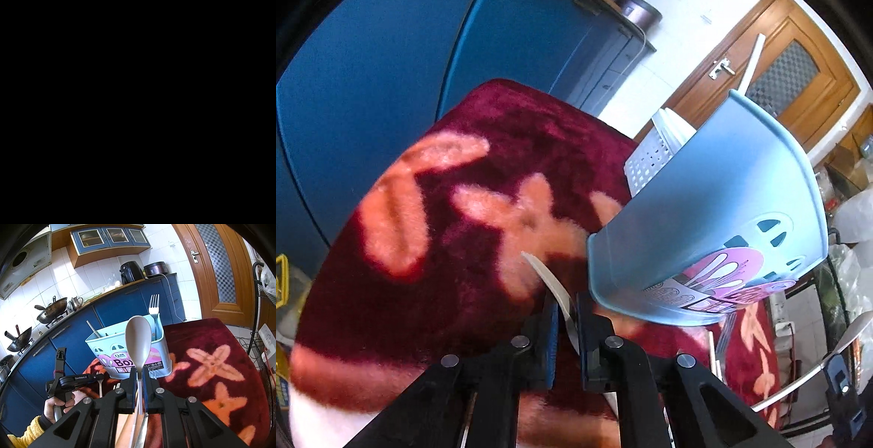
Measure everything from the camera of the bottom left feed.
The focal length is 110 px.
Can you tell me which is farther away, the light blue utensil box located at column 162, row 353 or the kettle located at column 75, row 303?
Probably the kettle.

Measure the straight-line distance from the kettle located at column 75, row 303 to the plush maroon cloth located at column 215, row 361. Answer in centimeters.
Roughly 116.8 cm in a straight line.

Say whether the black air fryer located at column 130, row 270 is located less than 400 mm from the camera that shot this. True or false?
false

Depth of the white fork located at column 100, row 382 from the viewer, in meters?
It's roughly 0.294 m from the lens.

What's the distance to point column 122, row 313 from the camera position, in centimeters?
84.4 cm, roughly.

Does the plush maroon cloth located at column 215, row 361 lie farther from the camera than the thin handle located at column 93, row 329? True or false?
false

